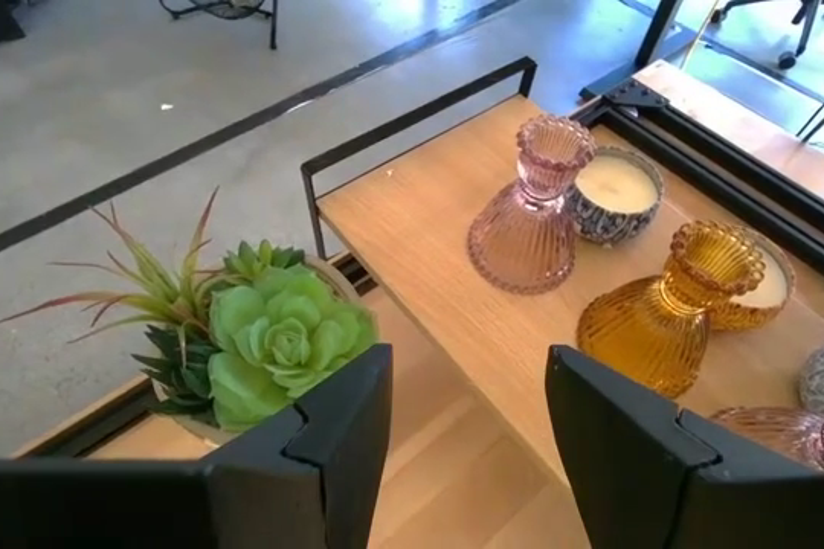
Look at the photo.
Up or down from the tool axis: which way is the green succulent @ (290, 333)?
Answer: Down
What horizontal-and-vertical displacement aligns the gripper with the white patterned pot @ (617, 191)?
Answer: Right 11.1 cm and up 0.2 cm
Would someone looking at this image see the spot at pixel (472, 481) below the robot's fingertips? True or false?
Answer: True
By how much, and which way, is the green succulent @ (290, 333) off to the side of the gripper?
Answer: Left 8.4 cm
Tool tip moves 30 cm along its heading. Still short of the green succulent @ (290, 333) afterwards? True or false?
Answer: False
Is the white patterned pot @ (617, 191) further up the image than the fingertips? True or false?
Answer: True
